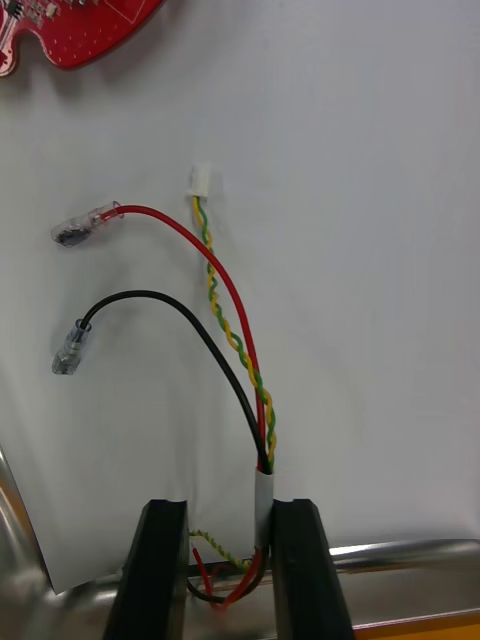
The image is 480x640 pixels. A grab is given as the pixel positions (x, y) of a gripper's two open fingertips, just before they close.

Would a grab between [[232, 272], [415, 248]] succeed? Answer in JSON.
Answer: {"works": false, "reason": "misses"}

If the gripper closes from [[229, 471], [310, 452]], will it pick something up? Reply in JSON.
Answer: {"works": false, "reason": "misses"}

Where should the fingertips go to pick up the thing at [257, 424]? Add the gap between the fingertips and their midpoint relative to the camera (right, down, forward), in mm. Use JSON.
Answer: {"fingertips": [[199, 394], [289, 365]], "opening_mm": 30, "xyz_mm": [4, 19, 126]}

